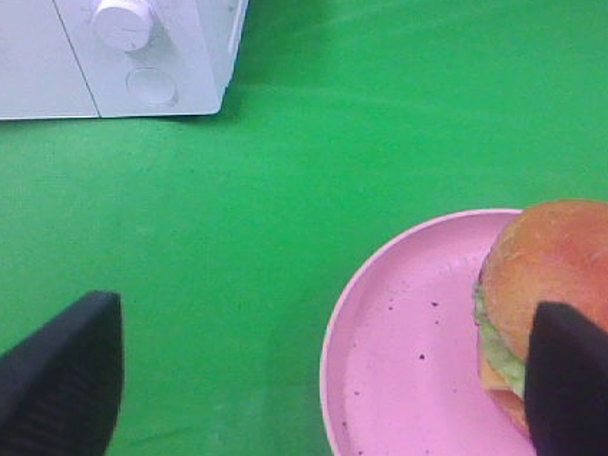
(1) Checking: how far is point (552, 129) from my camera right now, in centimetres?
Solution: about 51.6cm
(2) camera to point (324, 304) distance pls
[centimetres]
Solution: about 44.2cm
(3) Which is further into the scene, point (152, 253) or point (198, 430)?
Solution: point (152, 253)
